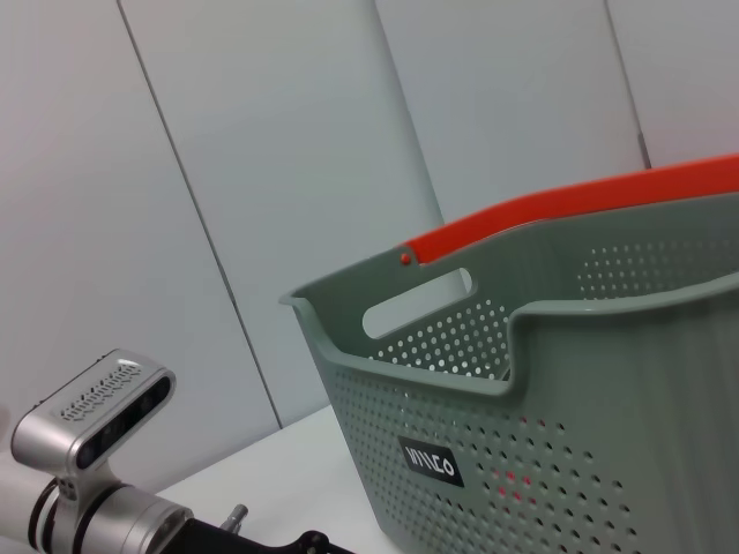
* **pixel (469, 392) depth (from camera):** 31.1 centimeters.
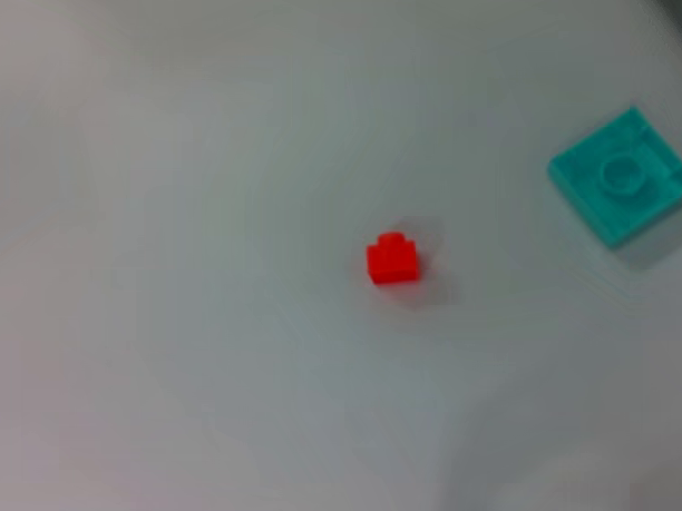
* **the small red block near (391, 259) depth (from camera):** 21.5 centimeters.
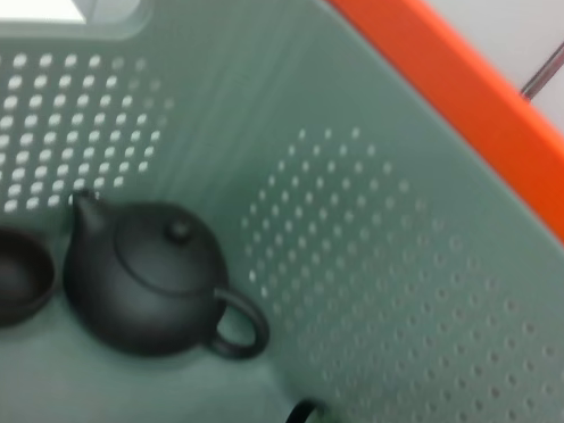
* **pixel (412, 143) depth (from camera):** 27.4 centimeters.
